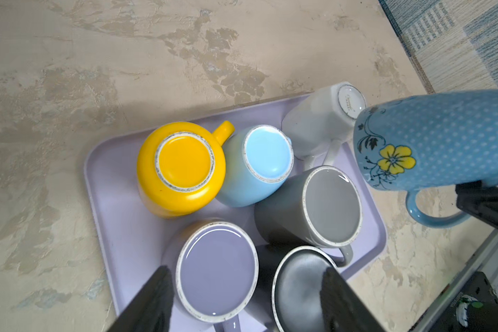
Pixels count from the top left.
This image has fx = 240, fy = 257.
**Question:** Working leftmost-first in the camera view, which should be grasped before the other, the yellow mug seen at (182, 158) or the blue mug seen at (257, 149)?
A. the blue mug
B. the yellow mug
**Answer:** B.

**Question:** If every pixel's y is replaced by the image height minus y, which side of the yellow mug seen at (182, 158) does the white mug seen at (317, 124) land on, left or right?
A. left
B. right
**Answer:** B.

**Question:** Would a coin placed midway between the white mug seen at (317, 124) and the lilac mug seen at (210, 257) be on the right of the lilac mug seen at (210, 257) in the photo?
A. yes
B. no
**Answer:** A.

**Question:** For the white mug seen at (317, 124) and the lilac mug seen at (210, 257) to be equally far from the camera by moving only the white mug seen at (317, 124), should the white mug seen at (317, 124) go away from the camera or toward the camera?
A. away from the camera
B. toward the camera
**Answer:** B.

**Question:** If the lilac mug seen at (210, 257) and the white mug seen at (317, 124) were lined up directly in front of the lens without changing how far each is from it, which would be at least partly hidden, the white mug seen at (317, 124) or the lilac mug seen at (210, 257)?
A. the lilac mug
B. the white mug
**Answer:** B.

